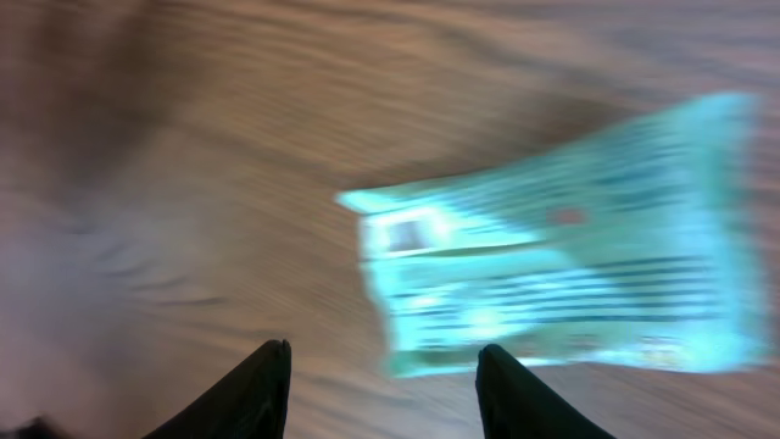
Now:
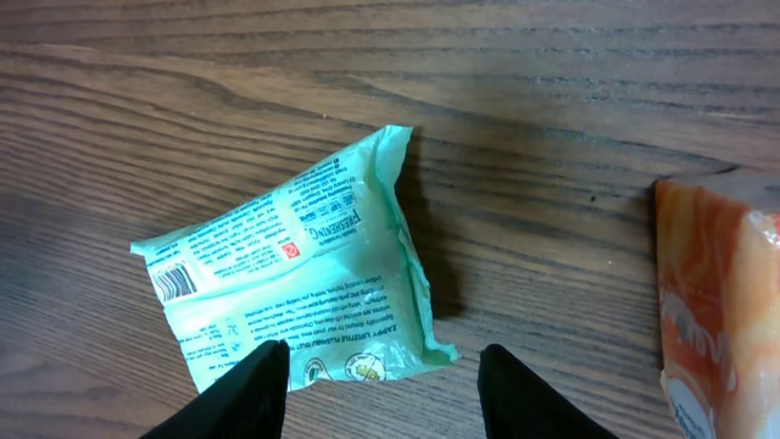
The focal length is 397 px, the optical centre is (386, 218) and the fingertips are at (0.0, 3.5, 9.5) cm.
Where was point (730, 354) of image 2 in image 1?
out of view
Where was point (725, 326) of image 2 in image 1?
out of view
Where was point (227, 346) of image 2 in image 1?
[456, 308]
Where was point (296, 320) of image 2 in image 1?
[563, 290]
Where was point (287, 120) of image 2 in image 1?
[552, 79]
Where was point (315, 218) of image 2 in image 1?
[617, 184]
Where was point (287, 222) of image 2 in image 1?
[577, 184]
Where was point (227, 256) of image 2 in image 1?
[484, 214]
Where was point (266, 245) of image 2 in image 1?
[541, 207]
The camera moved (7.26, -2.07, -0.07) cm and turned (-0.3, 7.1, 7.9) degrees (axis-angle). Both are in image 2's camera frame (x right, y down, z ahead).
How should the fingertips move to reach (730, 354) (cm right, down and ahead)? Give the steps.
Match in image 1: out of view, so can't triangulate
Estimated depth: about 7.9 cm
Right of the camera = (x - centre x) * depth / focal length = (730 - 386) * 7.9 / 397 = 6.8 cm
Down from the camera = (y - centre y) * depth / focal length = (354 - 218) * 7.9 / 397 = 2.7 cm
Offset = (right, down, depth) - fingertips = (6.8, 2.7, 7.9) - (0.0, 3.5, 9.5) = (6.8, -0.8, -1.6) cm
Would closing now pinch that exact spot? no
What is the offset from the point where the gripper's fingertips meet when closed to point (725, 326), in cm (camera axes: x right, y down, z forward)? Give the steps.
Match in image 1: out of view, so can't triangulate
Estimated depth: about 8.0 cm
Right of the camera = (x - centre x) * depth / focal length = (725 - 386) * 8.0 / 397 = 6.8 cm
Down from the camera = (y - centre y) * depth / focal length = (326 - 218) * 8.0 / 397 = 2.2 cm
Offset = (right, down, depth) - fingertips = (6.8, 2.2, 8.0) - (0.0, 3.5, 9.5) = (6.8, -1.3, -1.5) cm
Would closing now pinch that exact spot? no
